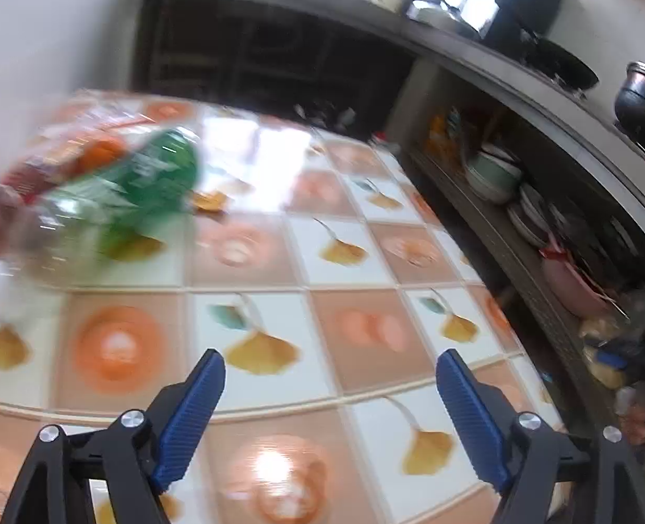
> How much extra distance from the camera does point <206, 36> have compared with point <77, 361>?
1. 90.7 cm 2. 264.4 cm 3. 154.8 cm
1.
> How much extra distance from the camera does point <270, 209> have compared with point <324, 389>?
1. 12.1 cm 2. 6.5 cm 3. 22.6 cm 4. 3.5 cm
1.
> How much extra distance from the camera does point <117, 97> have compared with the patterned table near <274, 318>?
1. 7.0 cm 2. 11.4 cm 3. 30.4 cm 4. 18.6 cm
4.
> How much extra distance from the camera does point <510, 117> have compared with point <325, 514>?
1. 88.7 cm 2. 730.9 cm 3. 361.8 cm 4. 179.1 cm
1.
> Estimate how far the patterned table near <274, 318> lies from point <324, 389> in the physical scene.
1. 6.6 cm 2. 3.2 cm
1.
